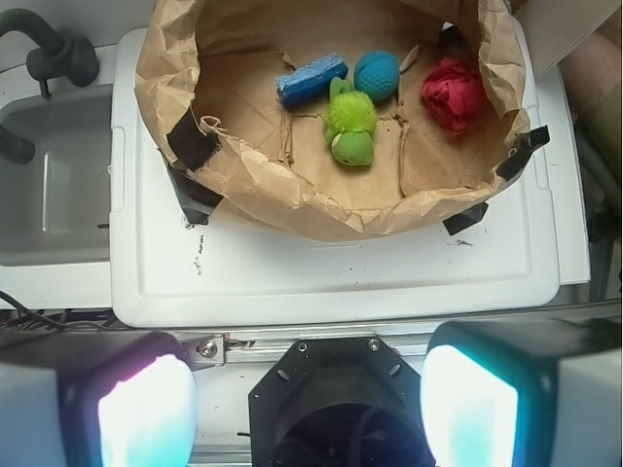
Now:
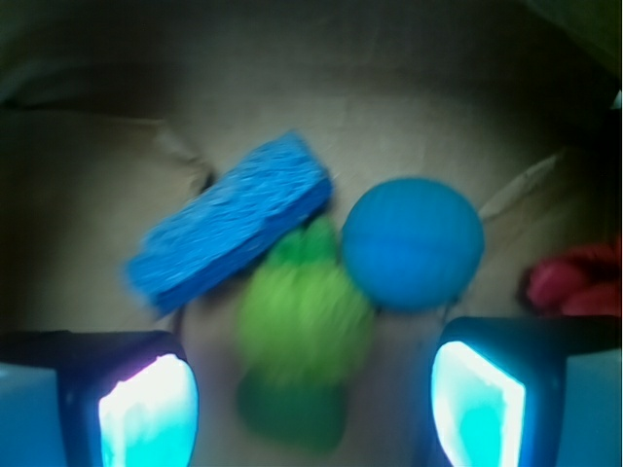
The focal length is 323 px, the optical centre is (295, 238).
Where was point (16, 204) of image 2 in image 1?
[197, 96]
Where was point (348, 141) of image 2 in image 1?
[346, 54]
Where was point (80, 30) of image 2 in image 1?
[240, 15]
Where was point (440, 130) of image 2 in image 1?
[380, 47]
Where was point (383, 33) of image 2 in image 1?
[355, 13]
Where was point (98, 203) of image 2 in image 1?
[244, 89]
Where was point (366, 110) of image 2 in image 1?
[351, 43]
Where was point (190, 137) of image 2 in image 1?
[282, 59]
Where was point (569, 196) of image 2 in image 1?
[432, 63]
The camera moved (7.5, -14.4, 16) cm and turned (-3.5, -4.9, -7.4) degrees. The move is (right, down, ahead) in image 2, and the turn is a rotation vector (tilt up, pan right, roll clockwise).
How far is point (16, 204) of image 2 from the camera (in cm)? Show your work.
Same point in image 1: (197, 96)
Lens distortion: too large to triangulate
Depth by eye ≈ 13.1 cm
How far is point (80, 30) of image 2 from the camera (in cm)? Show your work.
Same point in image 1: (240, 15)
Lens distortion: too large to triangulate
Depth by eye ≈ 10.2 cm
